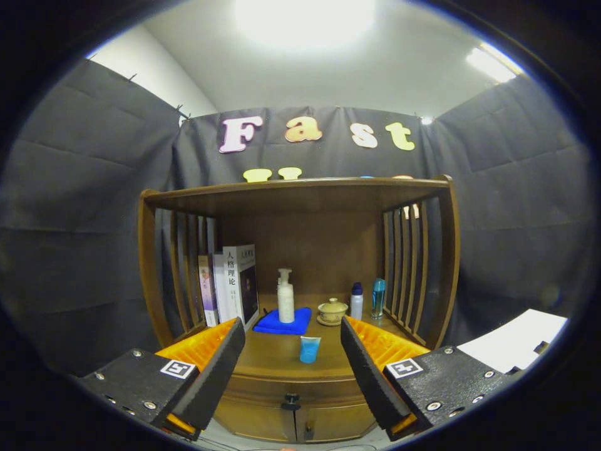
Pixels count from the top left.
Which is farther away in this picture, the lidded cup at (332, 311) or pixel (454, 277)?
It would be the lidded cup at (332, 311).
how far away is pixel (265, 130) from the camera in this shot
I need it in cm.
I'd say 117.1 cm.
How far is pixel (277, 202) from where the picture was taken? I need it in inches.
Roughly 16.5 in from the viewpoint.
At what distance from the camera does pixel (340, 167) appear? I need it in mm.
Pixel (340, 167) sits about 1101 mm away.
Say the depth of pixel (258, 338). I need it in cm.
43.1 cm from the camera.
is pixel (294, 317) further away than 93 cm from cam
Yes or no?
no
